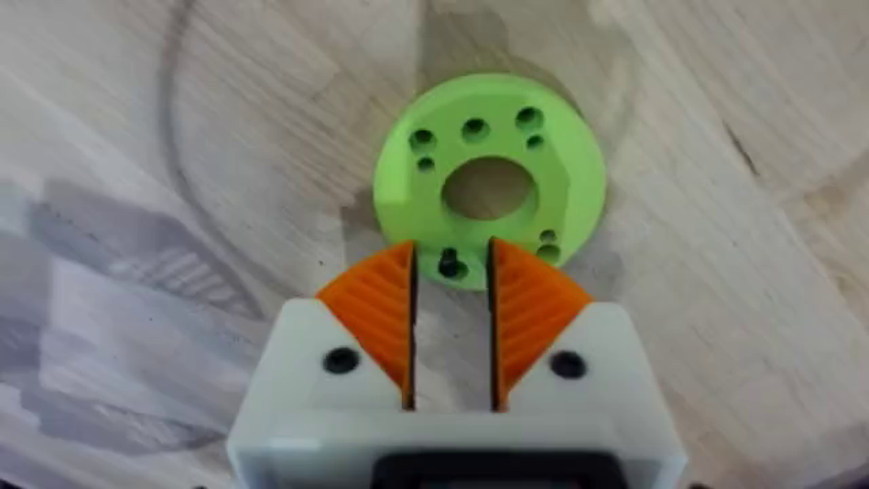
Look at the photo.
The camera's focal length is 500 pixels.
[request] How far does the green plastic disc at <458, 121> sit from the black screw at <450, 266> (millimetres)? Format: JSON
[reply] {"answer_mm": 60}
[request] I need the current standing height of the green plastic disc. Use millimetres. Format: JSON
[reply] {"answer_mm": 24}
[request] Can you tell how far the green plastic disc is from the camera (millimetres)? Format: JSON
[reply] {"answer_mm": 173}
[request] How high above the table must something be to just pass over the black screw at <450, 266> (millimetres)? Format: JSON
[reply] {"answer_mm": 25}
